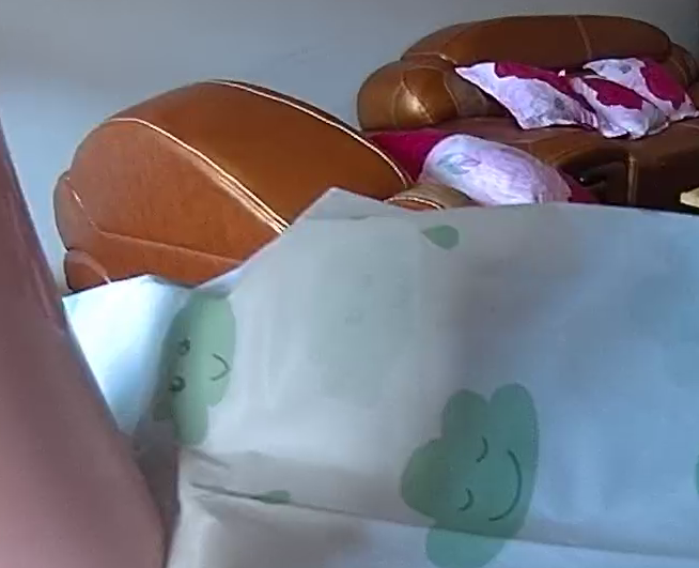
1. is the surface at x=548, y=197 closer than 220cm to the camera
Yep
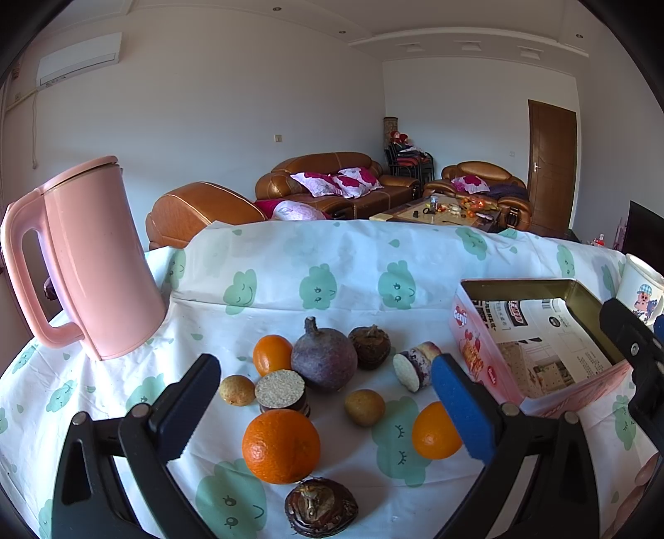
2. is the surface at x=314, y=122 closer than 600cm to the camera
Yep
